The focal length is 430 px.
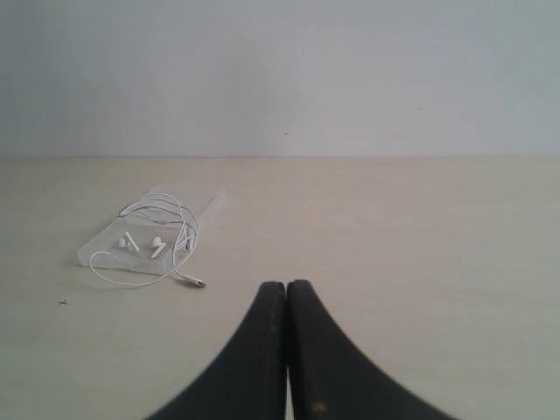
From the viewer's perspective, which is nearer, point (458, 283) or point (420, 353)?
point (420, 353)

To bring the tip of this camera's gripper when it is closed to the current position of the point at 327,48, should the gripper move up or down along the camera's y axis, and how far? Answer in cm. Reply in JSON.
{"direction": "up", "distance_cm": 24.6}

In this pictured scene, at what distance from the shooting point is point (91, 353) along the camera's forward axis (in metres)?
0.381

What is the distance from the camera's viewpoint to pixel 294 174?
67.0 cm

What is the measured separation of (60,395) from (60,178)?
0.456 m

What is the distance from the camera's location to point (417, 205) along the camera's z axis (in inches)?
22.31

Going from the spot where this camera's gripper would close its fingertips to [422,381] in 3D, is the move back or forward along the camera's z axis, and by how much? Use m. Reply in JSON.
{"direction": "forward", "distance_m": 0.214}

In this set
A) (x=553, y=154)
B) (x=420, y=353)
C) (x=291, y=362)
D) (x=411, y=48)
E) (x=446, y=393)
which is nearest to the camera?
(x=291, y=362)

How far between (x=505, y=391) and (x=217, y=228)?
34.5 centimetres

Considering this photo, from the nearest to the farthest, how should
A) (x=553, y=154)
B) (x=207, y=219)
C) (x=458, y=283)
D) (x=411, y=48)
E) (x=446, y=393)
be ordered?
(x=446, y=393) → (x=458, y=283) → (x=207, y=219) → (x=411, y=48) → (x=553, y=154)

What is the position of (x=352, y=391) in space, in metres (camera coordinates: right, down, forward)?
(0.011, 0.031, 0.067)

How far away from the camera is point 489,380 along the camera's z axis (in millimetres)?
332

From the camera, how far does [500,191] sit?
58.7 centimetres

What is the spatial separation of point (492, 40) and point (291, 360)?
0.630 metres

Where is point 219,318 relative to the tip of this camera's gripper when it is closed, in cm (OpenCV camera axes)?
(-5.7, 8.4, 28.4)

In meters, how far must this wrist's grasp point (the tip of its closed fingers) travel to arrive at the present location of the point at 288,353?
0.016

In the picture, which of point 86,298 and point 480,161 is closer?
point 86,298

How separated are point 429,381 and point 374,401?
30.9 cm

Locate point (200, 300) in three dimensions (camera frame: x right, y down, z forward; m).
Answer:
(-0.077, 0.106, 0.428)

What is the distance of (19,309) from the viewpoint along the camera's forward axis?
0.438 meters

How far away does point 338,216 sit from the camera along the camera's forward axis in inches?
21.76

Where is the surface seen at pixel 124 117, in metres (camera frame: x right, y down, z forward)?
(-0.266, -0.131, 0.751)

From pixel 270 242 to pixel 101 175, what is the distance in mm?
363

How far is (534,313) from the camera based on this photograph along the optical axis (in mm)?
388

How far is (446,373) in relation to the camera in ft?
1.114

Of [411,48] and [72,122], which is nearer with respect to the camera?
[411,48]

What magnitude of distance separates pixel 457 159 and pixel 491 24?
19.9cm
